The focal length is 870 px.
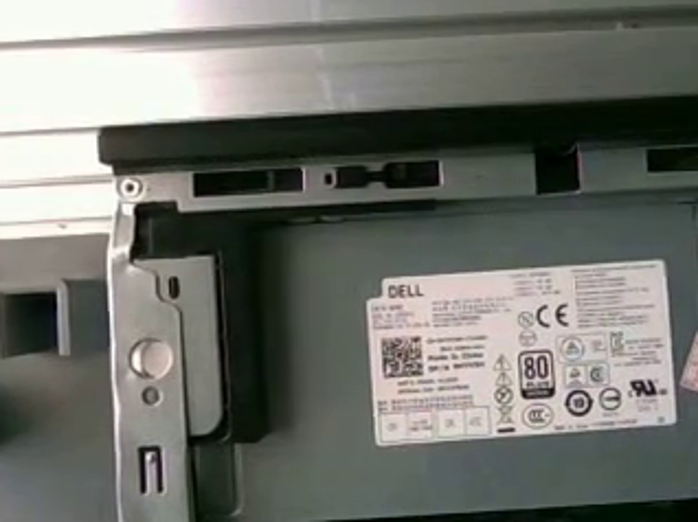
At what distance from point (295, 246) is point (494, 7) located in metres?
0.204

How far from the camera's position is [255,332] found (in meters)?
0.220

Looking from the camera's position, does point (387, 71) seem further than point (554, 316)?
Yes

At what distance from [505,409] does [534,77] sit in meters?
0.200

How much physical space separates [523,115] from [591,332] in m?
0.058

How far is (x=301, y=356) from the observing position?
223mm

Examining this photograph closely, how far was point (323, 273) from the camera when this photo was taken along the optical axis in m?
0.223

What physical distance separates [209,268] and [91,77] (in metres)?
0.211

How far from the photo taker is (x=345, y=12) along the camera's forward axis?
1.255 ft

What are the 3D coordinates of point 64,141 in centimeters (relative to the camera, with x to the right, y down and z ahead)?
(-12.3, -5.2, 39.0)

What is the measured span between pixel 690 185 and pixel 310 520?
0.418 ft

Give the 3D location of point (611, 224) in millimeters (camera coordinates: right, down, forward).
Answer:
(67, -9, 218)

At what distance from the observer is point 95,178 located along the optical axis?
1.278ft

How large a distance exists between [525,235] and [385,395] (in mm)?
54

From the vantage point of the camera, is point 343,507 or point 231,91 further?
point 231,91

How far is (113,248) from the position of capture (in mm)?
214

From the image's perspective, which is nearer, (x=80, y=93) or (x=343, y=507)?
(x=343, y=507)

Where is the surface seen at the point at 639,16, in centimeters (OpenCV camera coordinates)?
(12.8, -10.8, 37.3)

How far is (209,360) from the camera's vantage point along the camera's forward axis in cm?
21.3

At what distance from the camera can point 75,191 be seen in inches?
15.33

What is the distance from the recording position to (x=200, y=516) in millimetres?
222
